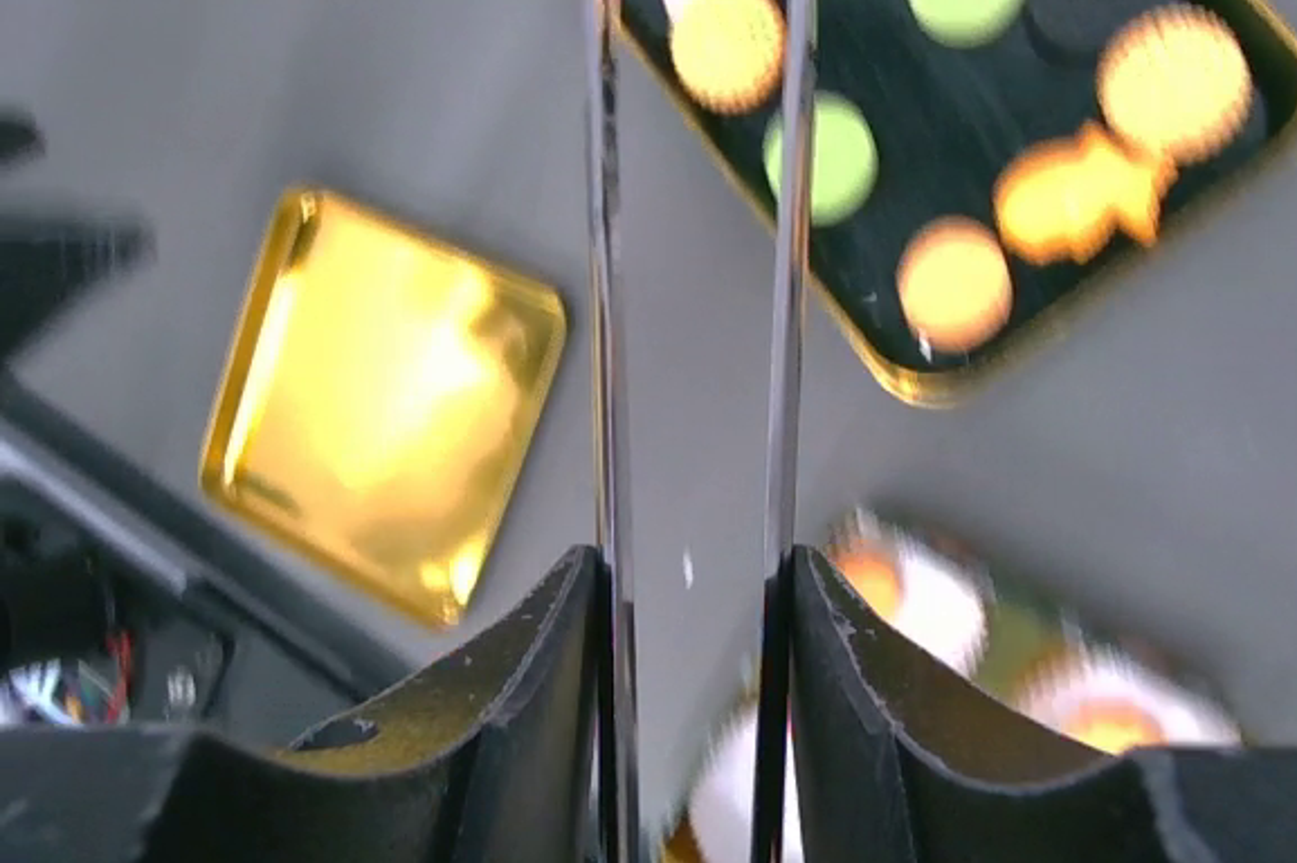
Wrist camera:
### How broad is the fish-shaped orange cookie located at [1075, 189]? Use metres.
0.046

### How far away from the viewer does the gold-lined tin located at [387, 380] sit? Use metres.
0.441

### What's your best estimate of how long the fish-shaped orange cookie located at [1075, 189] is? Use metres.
0.065

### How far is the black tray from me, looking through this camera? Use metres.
0.353

